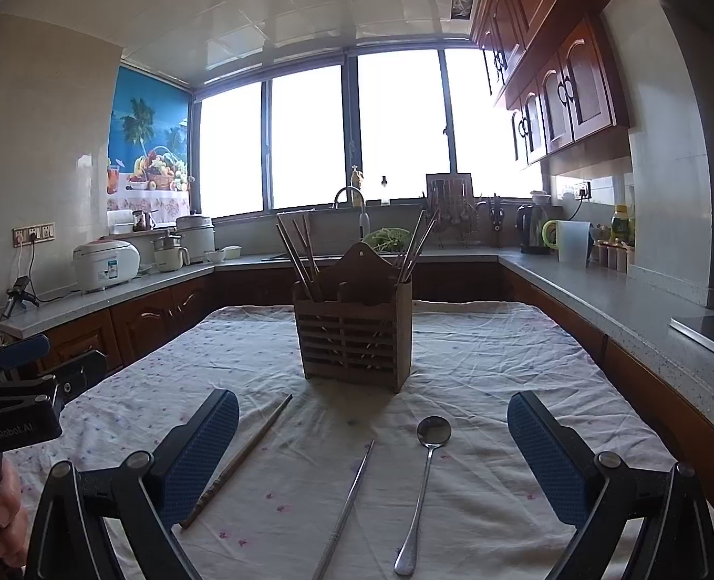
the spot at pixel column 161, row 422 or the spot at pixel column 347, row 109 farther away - The spot at pixel column 347, row 109.
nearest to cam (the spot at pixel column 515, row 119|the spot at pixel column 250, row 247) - The spot at pixel column 515, row 119.
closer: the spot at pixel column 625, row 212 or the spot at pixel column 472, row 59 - The spot at pixel column 625, row 212.
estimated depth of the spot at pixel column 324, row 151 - 2.15 metres.
